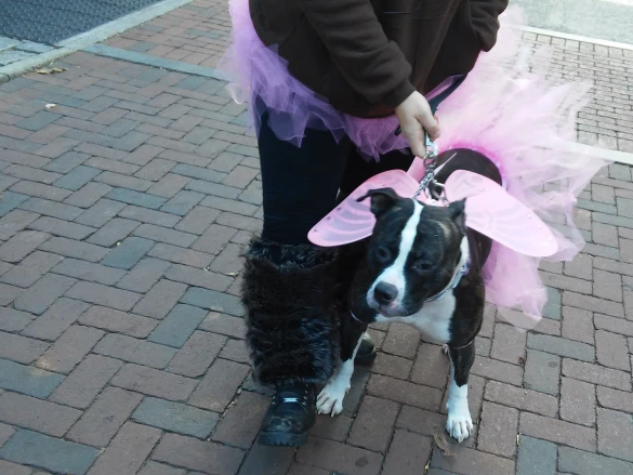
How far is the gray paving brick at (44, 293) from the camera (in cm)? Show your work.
Endpoints: (13, 307), (75, 281)
Physical size ~ 33.1 cm
Size in the image = sqrt((75 - 13)**2 + (307 - 281)**2) = 67 px
Focal length ~ 690 px
Distance from the camera = focal length * physical size / size in the image = 690 * 33.1 / 67 = 340.9 cm
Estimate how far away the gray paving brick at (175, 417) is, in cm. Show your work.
Endpoints: (136, 408), (214, 427)
Physical size ~ 33.4 cm
Size in the image = sqrt((214 - 136)**2 + (427 - 408)**2) = 80 px
Distance from the camera = focal length * physical size / size in the image = 690 * 33.4 / 80 = 288.1 cm
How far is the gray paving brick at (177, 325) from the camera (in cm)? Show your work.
Endpoints: (148, 339), (207, 311)
Physical size ~ 31.5 cm
Size in the image = sqrt((207 - 148)**2 + (339 - 311)**2) = 65 px
Distance from the camera = focal length * physical size / size in the image = 690 * 31.5 / 65 = 334.4 cm
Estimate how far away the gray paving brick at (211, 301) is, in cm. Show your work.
Endpoints: (181, 297), (242, 310)
Physical size ~ 31.9 cm
Size in the image = sqrt((242 - 181)**2 + (310 - 297)**2) = 62 px
Distance from the camera = focal length * physical size / size in the image = 690 * 31.9 / 62 = 355.0 cm
